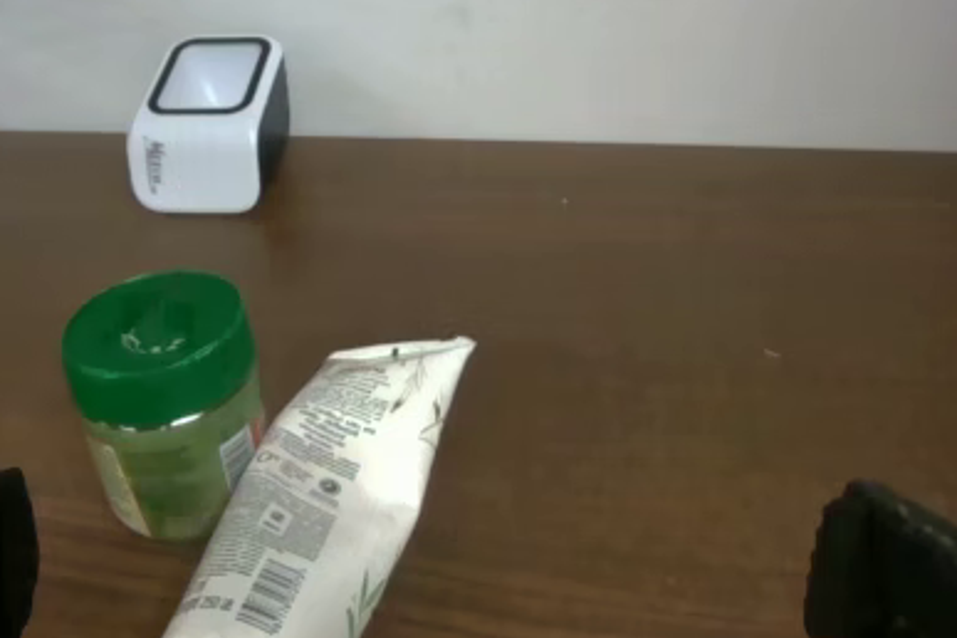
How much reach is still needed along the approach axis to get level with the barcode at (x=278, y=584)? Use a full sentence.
Along where the gripper points, the separation between its tips and the barcode at (x=278, y=584) is 0.100 metres.
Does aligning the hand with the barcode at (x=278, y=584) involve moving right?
no
